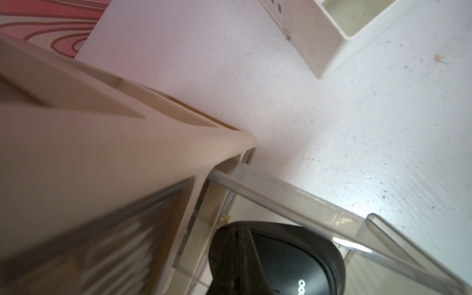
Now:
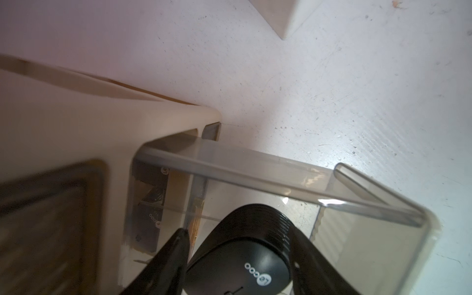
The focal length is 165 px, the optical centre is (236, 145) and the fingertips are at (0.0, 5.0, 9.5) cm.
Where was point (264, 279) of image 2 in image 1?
out of view
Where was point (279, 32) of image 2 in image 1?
[316, 72]
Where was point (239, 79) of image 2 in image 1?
[274, 108]
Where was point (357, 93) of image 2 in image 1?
[391, 137]
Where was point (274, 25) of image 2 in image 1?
[312, 67]
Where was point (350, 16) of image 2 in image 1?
[388, 65]
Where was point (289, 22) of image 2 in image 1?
[327, 66]
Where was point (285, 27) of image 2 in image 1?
[323, 70]
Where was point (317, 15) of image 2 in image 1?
[354, 61]
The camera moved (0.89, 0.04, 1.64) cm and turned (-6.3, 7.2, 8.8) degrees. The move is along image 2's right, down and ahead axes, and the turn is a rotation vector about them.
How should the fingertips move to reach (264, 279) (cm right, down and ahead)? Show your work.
In image 1: out of view, so can't triangulate
Depth ≈ 10.6 cm
Right of the camera ≈ 1.8 cm
Down from the camera ≈ 8.1 cm
Offset = (right, down, depth) − fingertips = (1.8, 8.1, 10.6) − (0.0, 5.0, 9.5) = (1.8, 3.1, 1.1) cm
Between the fingers? no
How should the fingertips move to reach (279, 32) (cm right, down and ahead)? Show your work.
In image 1: (316, 72)
Lens distortion: small, but non-square pixels can throw off triangulation
Depth ≈ 17.5 cm
Right of the camera ≈ 4.6 cm
Down from the camera ≈ -11.2 cm
Offset = (right, down, depth) − fingertips = (4.6, -11.2, 17.5) − (0.0, 5.0, 9.5) = (4.6, -16.2, 8.0) cm
Between the fingers? no
